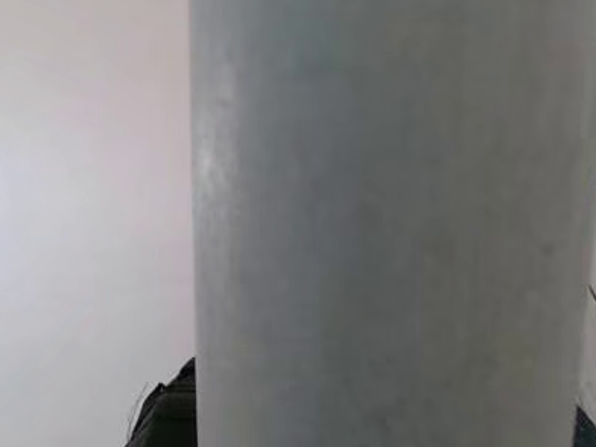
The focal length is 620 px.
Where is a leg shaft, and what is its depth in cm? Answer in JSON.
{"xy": [394, 295], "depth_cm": 5.2}
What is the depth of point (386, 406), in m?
0.052
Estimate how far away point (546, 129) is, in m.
0.053
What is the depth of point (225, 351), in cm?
5.7
